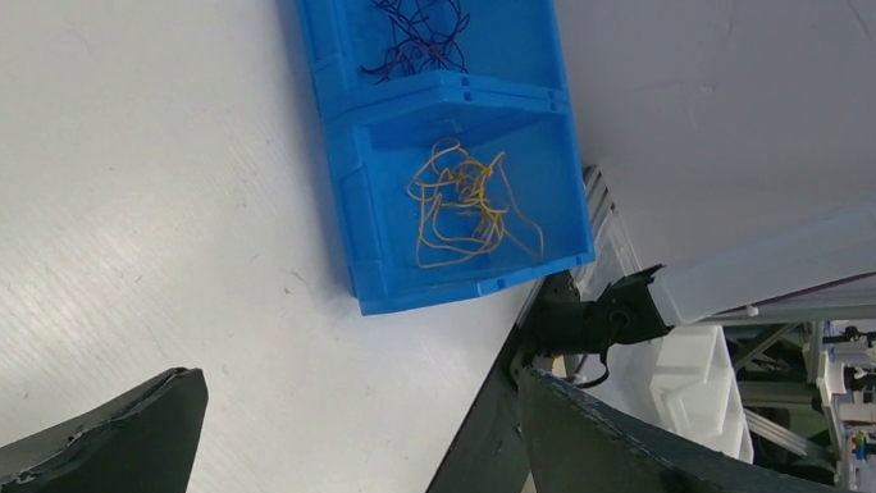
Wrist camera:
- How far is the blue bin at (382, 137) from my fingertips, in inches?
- 13.5 inches
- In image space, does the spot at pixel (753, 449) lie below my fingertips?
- yes
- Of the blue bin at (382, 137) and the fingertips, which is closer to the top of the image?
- the blue bin at (382, 137)
